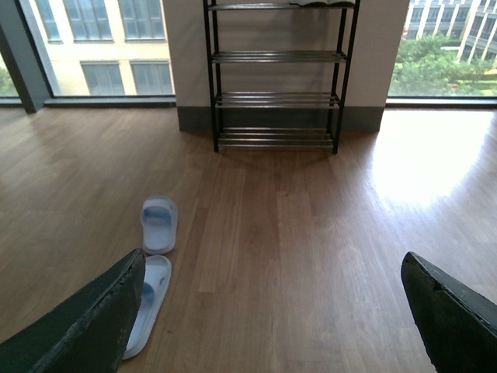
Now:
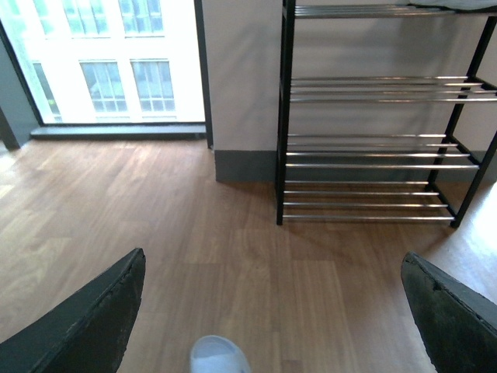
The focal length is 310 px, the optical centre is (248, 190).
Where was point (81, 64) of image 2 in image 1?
[83, 65]
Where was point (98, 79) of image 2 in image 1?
[99, 80]
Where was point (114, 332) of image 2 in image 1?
on the gripper
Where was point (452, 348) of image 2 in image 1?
on the gripper
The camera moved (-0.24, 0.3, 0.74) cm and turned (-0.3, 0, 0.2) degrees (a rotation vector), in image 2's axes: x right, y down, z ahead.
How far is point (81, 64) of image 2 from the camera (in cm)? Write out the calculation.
Same point in image 1: (83, 65)
Lens distortion: small
With the camera's turn undone = (83, 65) rotated by (0.3, 0, -0.2) degrees = (82, 64)
Disparity in x = 82 - 81 = 1 px, too small to triangulate
Depth: about 147.0 cm
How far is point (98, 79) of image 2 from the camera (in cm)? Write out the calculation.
Same point in image 1: (99, 80)
Lens distortion: small
With the camera's turn undone = (99, 80) rotated by (0.3, 0, -0.2) degrees = (98, 79)
Disparity in x = 98 - 98 = 0 px, too small to triangulate
Depth: about 150.5 cm
